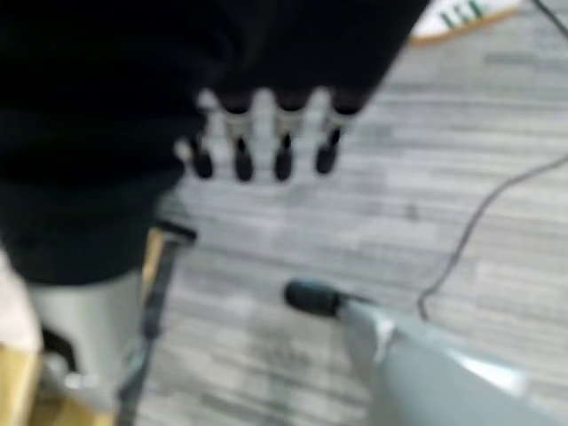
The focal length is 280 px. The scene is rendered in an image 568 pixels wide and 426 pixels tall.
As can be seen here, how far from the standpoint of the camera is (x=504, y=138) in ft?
1.805

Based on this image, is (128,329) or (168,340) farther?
(168,340)

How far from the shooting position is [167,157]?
83mm

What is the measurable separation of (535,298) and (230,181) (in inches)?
24.89

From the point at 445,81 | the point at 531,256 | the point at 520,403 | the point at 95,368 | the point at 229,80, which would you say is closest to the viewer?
the point at 229,80

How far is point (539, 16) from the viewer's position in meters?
0.574

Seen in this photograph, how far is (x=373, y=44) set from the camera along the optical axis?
3.22 inches

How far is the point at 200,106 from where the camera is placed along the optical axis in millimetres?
80

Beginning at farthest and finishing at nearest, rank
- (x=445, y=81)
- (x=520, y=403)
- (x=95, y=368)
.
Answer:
(x=445, y=81) → (x=95, y=368) → (x=520, y=403)

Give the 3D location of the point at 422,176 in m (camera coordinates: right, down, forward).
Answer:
(0.309, -0.103, 0.571)

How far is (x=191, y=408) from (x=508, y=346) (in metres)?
0.606

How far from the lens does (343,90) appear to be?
0.330 ft

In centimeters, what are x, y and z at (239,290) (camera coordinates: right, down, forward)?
(-6.9, 14.0, 60.9)

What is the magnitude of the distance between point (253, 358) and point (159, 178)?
0.567 meters

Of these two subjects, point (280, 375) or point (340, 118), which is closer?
point (340, 118)

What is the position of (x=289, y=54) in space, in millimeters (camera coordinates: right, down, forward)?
(6, -50, 82)

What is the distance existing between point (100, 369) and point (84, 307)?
59mm

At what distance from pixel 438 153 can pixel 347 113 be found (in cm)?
55.4

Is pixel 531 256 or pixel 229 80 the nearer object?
pixel 229 80

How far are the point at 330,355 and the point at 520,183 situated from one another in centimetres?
48.9

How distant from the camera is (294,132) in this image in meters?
0.152

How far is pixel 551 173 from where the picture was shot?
522 millimetres

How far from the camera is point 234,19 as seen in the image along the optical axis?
0.062 m
